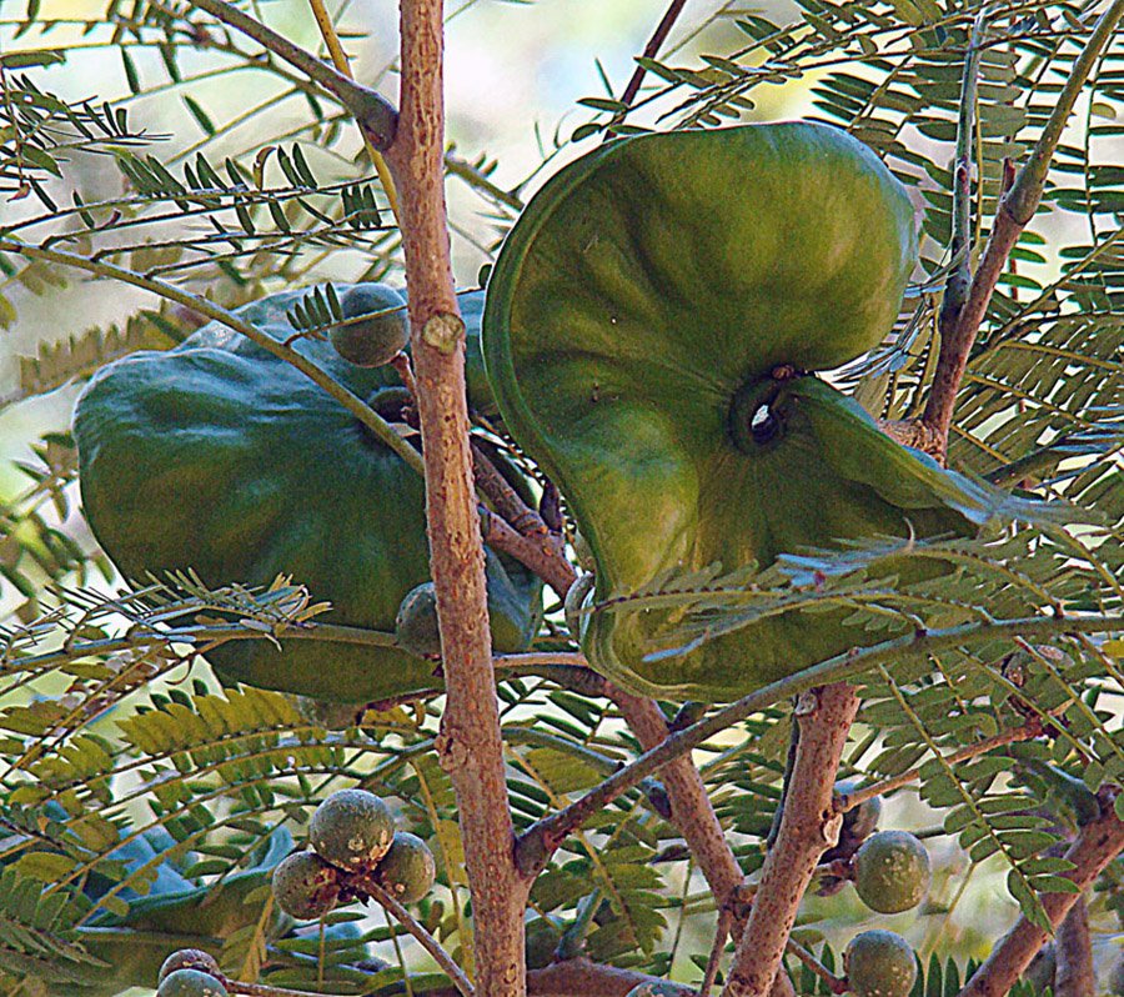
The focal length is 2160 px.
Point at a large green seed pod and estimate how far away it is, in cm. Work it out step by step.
Pixel: (713, 377)
Endpoints: (693, 133), (733, 697)
Size in the image = sqrt((733 - 693)^2 + (697 - 133)^2) = 565 px
Physical size ≈ 8.8 cm
Depth = focal length * physical size / size in the image = 2160 * 8.8 / 565 = 33.6 cm
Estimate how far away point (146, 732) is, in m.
0.423
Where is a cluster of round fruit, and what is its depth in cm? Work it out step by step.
Pixel: (352, 858)
Endpoints: (272, 882), (420, 838)
Size in the image = sqrt((420 - 272)^2 + (882 - 838)^2) = 154 px
Physical size ≈ 2.6 cm
Depth = focal length * physical size / size in the image = 2160 * 2.6 / 154 = 36.5 cm
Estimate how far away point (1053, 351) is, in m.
0.385
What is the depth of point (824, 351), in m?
0.345
